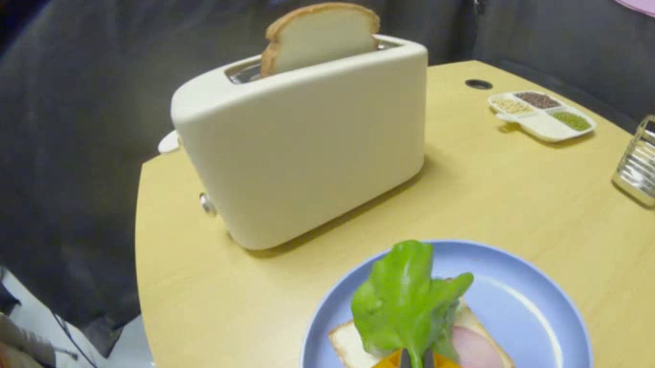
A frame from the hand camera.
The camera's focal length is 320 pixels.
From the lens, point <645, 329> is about 13.8 centimetres away.
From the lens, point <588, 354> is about 12.8 centimetres away.
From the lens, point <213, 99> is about 19.2 centimetres away.
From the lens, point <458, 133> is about 42.2 centimetres away.
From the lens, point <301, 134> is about 22.6 centimetres away.
